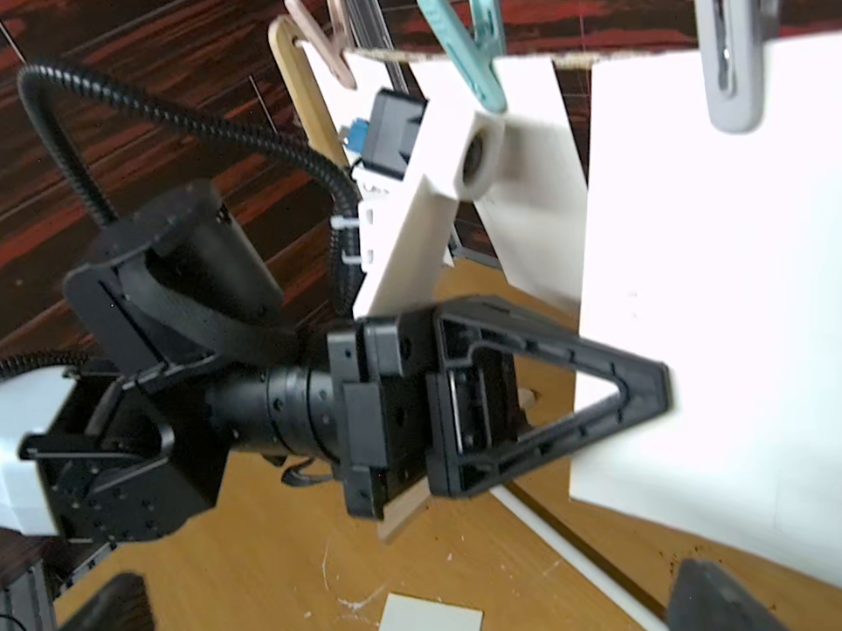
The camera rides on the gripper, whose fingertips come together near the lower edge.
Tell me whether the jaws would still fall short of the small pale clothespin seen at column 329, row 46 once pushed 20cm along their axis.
yep
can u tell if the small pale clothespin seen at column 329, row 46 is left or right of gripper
The small pale clothespin seen at column 329, row 46? left.
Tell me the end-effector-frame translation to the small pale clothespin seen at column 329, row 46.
Shift 4.7cm to the left, 3.9cm up and 32.2cm forward.
